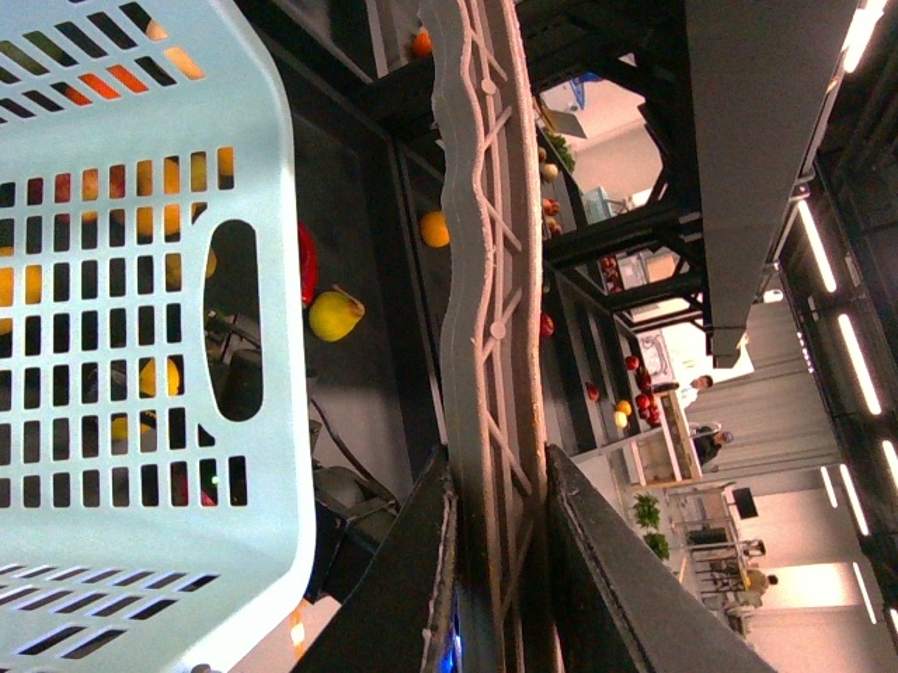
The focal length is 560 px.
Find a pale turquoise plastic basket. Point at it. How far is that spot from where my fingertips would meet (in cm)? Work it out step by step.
Where the fingertips would meet: at (497, 460), depth ≈ 10.2 cm
Pale turquoise plastic basket: at (129, 578), depth ≈ 25.1 cm
Ahead = object depth - fingertip depth = 25.1 - 10.2 = 14.9 cm
Right of the fingertips ≈ -15.3 cm
Down from the fingertips ≈ 8.6 cm
Distance = √(ahead² + right² + down²) = √(14.9² + (-15.3)² + 8.6²) = 23.0 cm
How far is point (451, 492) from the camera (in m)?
0.08
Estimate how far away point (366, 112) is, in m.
1.04
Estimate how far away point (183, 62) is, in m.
0.26
